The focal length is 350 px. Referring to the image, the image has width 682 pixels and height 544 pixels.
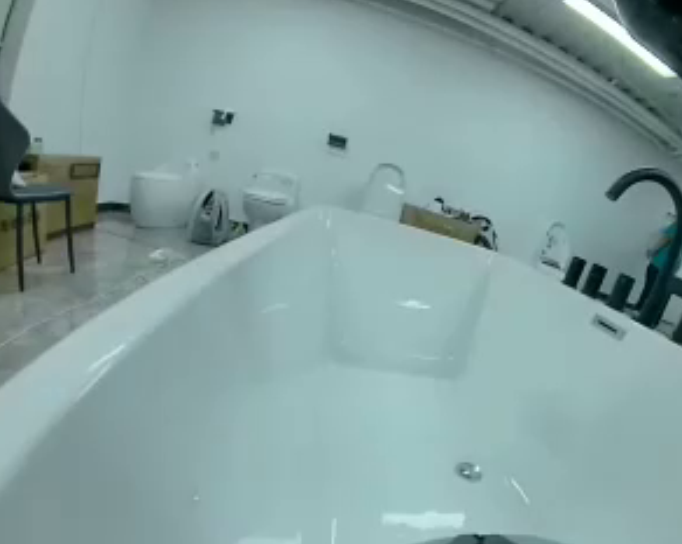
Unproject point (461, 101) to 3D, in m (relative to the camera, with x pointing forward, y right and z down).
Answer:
(3.434, 1.084, -1.769)

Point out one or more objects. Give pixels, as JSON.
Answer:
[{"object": "bathtub", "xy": [307, 379]}]

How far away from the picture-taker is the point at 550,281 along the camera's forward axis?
858 mm

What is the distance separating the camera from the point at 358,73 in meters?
3.470

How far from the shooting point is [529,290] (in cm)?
93.3

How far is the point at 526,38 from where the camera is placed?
2.904 m

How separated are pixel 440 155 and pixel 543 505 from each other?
3501mm

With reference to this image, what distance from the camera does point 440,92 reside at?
11.282ft

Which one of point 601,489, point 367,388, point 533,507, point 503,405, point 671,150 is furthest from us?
point 671,150

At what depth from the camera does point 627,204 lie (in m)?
3.489

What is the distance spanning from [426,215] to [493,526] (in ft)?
8.848

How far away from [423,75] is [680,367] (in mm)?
3698

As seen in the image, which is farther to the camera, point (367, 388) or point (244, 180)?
point (244, 180)

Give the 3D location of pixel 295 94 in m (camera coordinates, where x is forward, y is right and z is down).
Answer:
(3.548, -0.498, -1.696)

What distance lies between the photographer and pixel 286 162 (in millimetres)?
3675

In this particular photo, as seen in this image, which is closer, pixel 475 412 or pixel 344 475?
pixel 344 475

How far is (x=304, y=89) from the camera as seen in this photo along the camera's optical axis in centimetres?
353.6

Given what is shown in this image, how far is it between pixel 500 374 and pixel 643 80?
4115 millimetres
